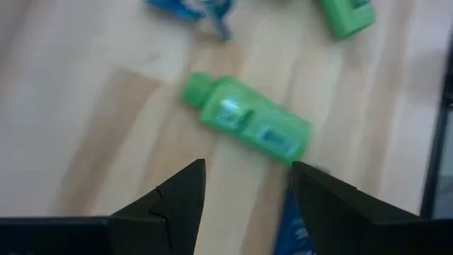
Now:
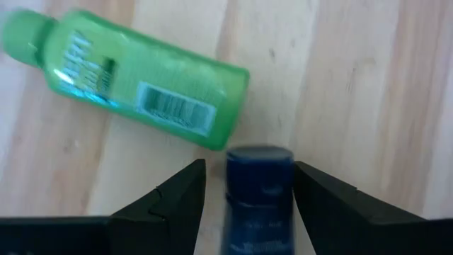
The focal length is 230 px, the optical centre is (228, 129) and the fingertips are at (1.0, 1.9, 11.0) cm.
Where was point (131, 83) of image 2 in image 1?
[259, 125]
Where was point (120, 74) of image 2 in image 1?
[255, 121]
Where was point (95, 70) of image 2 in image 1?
[239, 116]
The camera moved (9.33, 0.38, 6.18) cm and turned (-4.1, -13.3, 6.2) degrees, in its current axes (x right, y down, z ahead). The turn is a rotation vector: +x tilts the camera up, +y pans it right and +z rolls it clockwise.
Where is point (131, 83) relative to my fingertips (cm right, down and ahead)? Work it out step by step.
Same point in image 1: (259, 125)
Lens distortion: small
Without the rotation = (259, 125) rotated by (4.1, 13.3, -6.2) degrees = (315, 101)
Shift in x = 315 − 131 = 184 px
Pixels from centre = 315 − 228 = 87 px
Depth = (focal length × move right − pixels from centre × move ahead) ÷ shift = (230 × 9.33 − 87 × 6.18) ÷ 184 = (2145.9 − 537.66) ÷ 184 = 1608.24 ÷ 184 = 8.7 cm
Right of the camera = (x − centre x) × depth ÷ focal length = (131 − 228) × 8.7 ÷ 230 = -3.7 cm
Down from the camera = (y − centre y) × depth ÷ focal length = (83 − 129) × 8.7 ÷ 230 = -1.7 cm
From the fingertips = (right, down, depth) − fingertips = (-3.7, -1.7, 8.7) − (1.0, 1.9, 11.0) = (-4.7, -3.6, -2.3) cm
Between the fingers? no
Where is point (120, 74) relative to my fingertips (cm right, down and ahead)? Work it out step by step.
Same point in image 1: (255, 121)
Lens distortion: small
Without the rotation = (255, 121) rotated by (4.1, 13.3, -6.2) degrees = (310, 97)
Shift in x = 310 − 120 = 190 px
Pixels from centre = 310 − 228 = 82 px
Depth = (focal length × move right − pixels from centre × move ahead) ÷ shift = (230 × 9.33 − 82 × 6.18) ÷ 190 = (2145.9 − 506.76) ÷ 190 = 1639.14 ÷ 190 = 8.6 cm
Right of the camera = (x − centre x) × depth ÷ focal length = (120 − 228) × 8.6 ÷ 230 = -4.0 cm
Down from the camera = (y − centre y) × depth ÷ focal length = (74 − 129) × 8.6 ÷ 230 = -2.1 cm
From the fingertips = (right, down, depth) − fingertips = (-4.0, -2.1, 8.6) − (1.0, 1.9, 11.0) = (-5.0, -4.0, -2.4) cm
Between the fingers? no
